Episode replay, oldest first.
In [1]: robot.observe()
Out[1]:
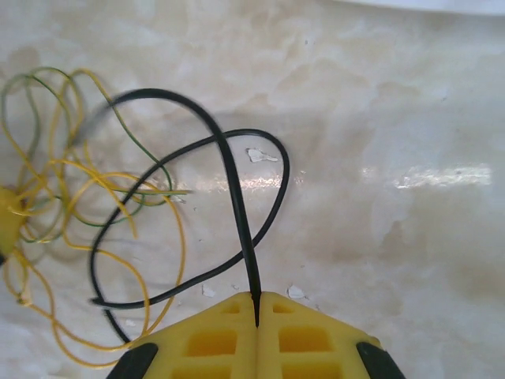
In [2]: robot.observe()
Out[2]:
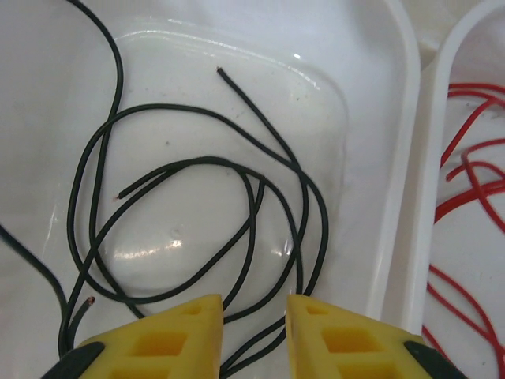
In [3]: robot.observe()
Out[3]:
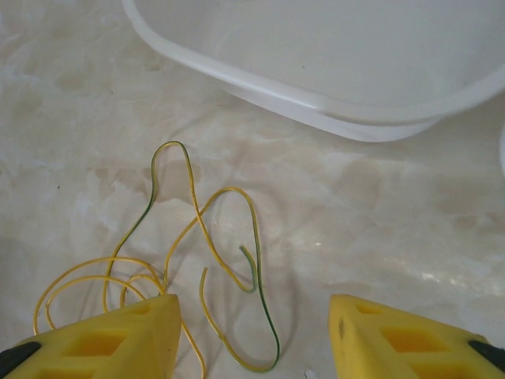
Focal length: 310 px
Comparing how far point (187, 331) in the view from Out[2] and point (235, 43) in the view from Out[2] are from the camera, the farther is point (235, 43) in the view from Out[2].
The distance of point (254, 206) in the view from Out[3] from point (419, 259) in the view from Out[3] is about 8.4 cm.
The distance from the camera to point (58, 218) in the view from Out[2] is 15.6 cm.
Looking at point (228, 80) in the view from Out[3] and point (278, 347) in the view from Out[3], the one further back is point (278, 347) in the view from Out[3].
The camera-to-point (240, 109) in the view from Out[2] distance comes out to 17.0 cm.
